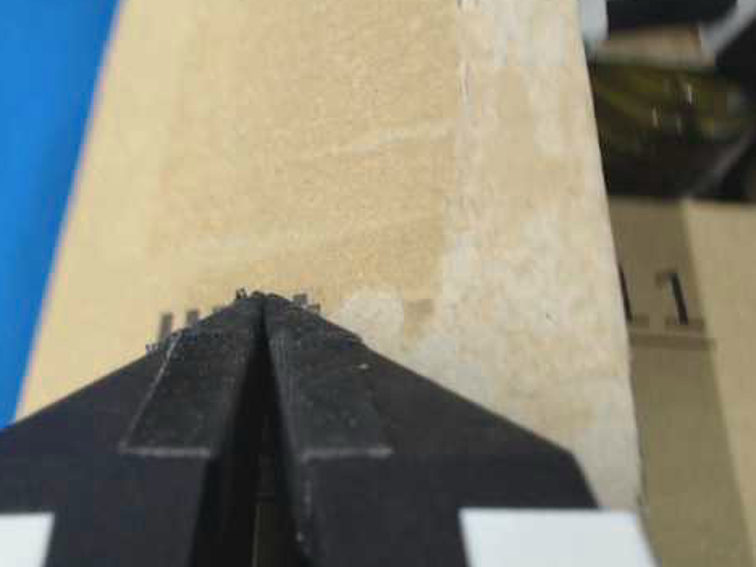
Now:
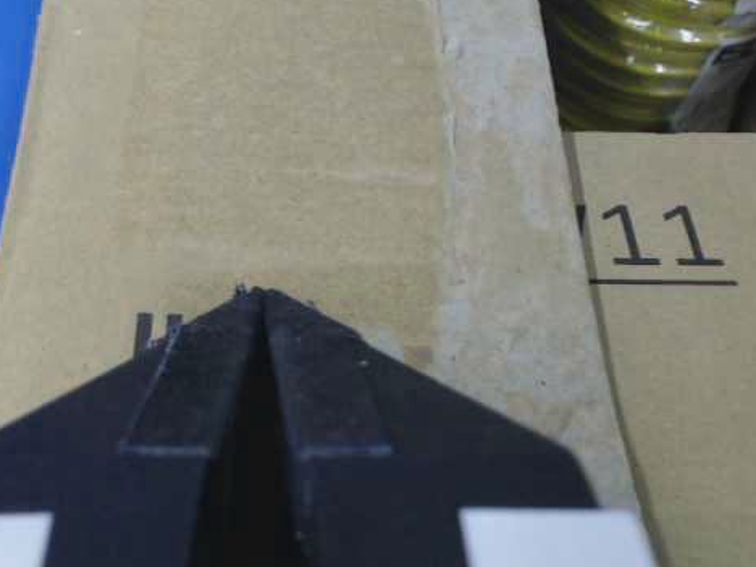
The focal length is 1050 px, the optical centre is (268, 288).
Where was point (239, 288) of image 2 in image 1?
moved
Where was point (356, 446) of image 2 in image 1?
on the gripper
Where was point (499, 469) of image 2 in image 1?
on the gripper
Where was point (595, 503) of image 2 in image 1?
on the gripper
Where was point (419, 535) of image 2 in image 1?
on the gripper
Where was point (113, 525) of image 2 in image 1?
on the gripper
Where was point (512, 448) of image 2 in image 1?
on the gripper
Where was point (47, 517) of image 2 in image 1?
on the gripper
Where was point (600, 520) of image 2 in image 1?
on the gripper
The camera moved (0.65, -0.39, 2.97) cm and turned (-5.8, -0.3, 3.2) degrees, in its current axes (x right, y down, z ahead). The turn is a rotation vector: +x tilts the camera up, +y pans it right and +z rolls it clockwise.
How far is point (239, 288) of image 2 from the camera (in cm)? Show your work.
In image 1: it moved, so can't triangulate
Depth by eye ≈ 16.3 cm
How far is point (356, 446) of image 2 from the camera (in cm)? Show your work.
In image 1: it moves with the camera, so can't triangulate
Depth by eye ≈ 9.9 cm
